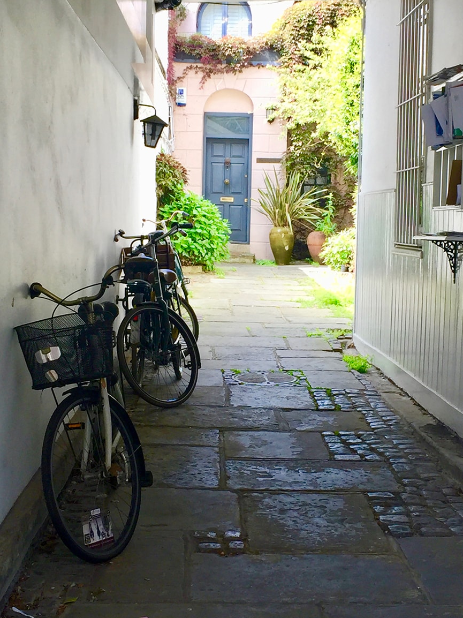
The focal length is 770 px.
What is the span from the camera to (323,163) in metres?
14.8

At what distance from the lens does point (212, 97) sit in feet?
50.0

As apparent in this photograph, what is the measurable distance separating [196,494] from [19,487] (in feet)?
2.72

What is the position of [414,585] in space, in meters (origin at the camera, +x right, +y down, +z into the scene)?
(0.63, 0.95, 2.63)

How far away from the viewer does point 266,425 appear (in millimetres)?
4567

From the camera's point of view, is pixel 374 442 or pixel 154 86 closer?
pixel 374 442

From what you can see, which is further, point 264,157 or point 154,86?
point 264,157

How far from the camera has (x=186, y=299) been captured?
6315mm

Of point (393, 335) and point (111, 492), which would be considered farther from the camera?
point (393, 335)

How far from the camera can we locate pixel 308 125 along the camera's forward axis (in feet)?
47.8

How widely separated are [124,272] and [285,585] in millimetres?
2752

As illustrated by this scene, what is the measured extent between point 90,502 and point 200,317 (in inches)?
206

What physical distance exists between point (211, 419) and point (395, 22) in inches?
131

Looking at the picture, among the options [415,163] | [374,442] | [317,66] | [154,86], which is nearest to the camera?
[374,442]

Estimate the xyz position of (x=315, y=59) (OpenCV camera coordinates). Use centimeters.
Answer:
(148, -442, 1363)

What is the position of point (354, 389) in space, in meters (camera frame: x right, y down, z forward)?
(0.87, 0.57, 5.45)

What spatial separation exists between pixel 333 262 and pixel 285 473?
895 cm

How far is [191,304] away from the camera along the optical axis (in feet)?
29.9

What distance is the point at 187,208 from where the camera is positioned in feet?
39.4

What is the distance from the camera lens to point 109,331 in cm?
291

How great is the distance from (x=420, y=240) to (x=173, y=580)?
9.84 ft

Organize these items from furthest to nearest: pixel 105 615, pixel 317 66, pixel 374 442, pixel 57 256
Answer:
pixel 317 66, pixel 374 442, pixel 57 256, pixel 105 615

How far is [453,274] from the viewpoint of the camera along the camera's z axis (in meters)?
4.27
